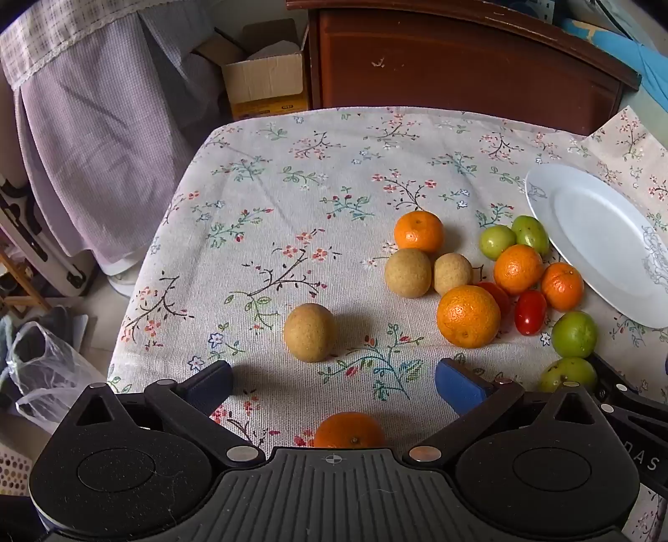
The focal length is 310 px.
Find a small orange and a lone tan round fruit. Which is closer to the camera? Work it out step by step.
Small orange: at (350, 430), depth ~ 11.2 cm
Lone tan round fruit: at (310, 332), depth ~ 14.3 cm
Comparison: 11.2 < 14.3
Answer: small orange
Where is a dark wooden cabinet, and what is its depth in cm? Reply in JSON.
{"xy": [459, 63], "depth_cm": 26.6}
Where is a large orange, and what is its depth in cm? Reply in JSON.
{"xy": [469, 316], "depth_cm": 14.2}
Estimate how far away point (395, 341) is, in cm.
16.4
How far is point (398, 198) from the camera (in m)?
0.237
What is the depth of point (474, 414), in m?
0.075
